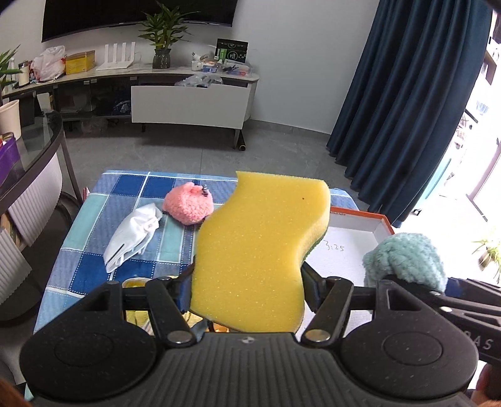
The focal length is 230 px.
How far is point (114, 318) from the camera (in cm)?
6.1
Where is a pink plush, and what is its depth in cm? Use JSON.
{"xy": [187, 203], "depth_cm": 32.4}
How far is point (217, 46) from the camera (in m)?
1.133
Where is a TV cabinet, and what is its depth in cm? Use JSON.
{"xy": [187, 103], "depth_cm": 101.9}
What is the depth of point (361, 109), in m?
1.226
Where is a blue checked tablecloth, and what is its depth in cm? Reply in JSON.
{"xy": [93, 219], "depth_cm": 32.7}
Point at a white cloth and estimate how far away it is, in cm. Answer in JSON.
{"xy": [131, 237], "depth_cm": 27.1}
